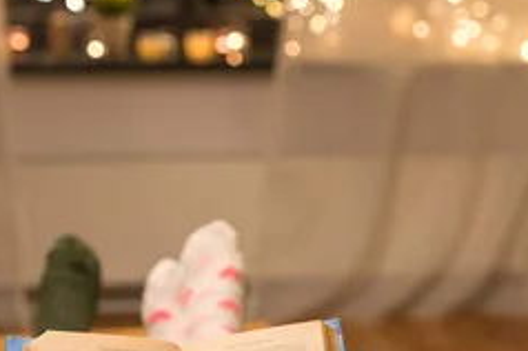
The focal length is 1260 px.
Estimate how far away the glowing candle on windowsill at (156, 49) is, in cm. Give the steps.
Edges: (134, 46), (178, 46)
Physical span ≈ 10.0 cm
Apparent span = 178 - 134 = 44 px
Distance = focal length × physical span / apparent span = 1260 × 10.0 / 44 = 286.4 cm
